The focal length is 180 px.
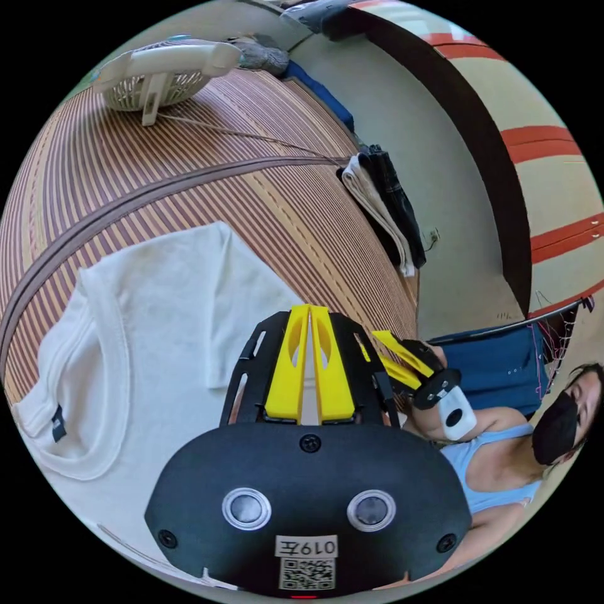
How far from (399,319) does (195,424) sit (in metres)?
0.80

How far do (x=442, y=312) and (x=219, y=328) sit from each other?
2603 millimetres

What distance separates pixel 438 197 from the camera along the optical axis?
4.003 ft

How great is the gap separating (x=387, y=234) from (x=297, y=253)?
1.904 feet

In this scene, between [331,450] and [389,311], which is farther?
[389,311]

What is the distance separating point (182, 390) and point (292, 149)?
73.9 centimetres

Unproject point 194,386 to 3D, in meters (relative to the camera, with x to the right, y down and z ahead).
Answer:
(-0.143, 0.102, 0.191)

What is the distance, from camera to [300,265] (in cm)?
37.4

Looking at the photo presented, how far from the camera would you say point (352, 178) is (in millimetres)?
587

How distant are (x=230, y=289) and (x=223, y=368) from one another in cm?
11.7

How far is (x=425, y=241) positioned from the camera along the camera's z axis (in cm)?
155.1

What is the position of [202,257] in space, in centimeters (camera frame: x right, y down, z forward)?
(-14.7, -7.4, 22.6)

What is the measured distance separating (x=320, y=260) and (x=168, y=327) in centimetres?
35.2

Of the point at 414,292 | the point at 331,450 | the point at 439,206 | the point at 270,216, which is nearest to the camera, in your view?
the point at 331,450

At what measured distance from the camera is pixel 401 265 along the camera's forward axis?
2.617 feet

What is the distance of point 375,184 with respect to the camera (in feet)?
1.87

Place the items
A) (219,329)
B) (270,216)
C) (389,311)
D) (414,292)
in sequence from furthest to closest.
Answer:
(414,292)
(389,311)
(270,216)
(219,329)

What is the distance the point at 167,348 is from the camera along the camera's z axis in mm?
178

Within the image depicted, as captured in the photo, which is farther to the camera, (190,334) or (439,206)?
(439,206)

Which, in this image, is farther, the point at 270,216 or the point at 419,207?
the point at 419,207

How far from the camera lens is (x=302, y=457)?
0.141 ft

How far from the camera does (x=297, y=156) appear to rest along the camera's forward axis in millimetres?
483

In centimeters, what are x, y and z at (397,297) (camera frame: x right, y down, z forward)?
(44.5, -5.2, 77.1)
